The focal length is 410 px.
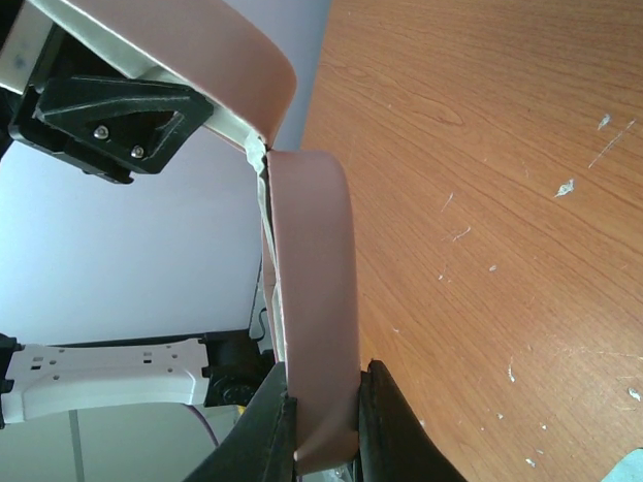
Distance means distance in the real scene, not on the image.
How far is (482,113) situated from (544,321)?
0.145m

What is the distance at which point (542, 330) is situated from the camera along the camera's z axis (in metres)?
0.239

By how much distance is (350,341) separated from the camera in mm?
77

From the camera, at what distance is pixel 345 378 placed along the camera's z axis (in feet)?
0.251

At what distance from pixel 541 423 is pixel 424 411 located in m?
0.117

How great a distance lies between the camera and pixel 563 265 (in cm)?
22.7

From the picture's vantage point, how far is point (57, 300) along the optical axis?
2.360ft

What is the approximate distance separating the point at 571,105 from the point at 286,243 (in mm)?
221

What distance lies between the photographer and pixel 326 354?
2.97 inches

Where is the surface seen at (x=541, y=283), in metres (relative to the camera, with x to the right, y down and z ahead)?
(0.131, 0.025, 0.239)

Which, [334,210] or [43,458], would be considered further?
[43,458]

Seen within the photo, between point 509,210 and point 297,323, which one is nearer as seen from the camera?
point 297,323

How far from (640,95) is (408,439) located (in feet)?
0.708

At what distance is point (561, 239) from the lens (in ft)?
0.746

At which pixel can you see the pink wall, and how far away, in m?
(316,302), 0.074 m

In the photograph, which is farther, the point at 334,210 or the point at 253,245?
the point at 253,245

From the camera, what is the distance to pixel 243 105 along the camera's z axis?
10.3 centimetres

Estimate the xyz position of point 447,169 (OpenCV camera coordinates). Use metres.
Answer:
(0.098, -0.056, 0.315)
